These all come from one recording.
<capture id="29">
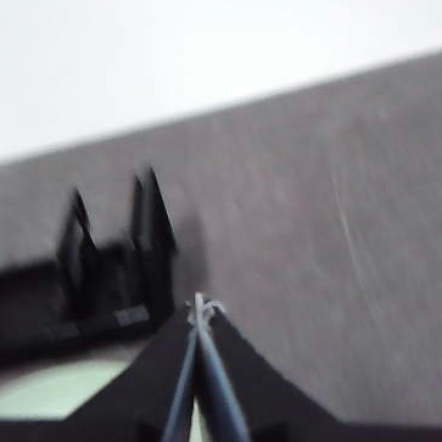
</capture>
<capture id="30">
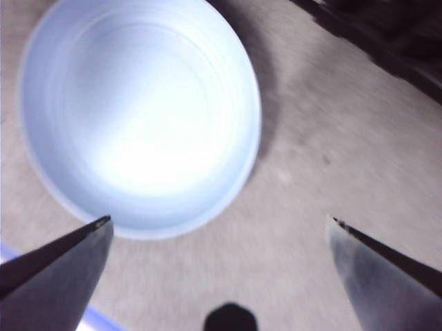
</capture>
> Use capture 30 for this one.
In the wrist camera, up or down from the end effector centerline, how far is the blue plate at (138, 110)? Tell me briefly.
0.8 inches up in the tool frame.
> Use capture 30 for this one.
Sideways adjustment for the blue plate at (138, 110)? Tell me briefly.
Approximately 2.9 inches to the left.
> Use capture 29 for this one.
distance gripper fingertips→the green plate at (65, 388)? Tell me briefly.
Close to 10.5 inches.
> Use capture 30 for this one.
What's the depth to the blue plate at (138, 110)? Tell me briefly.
Depth: 10.5 inches.
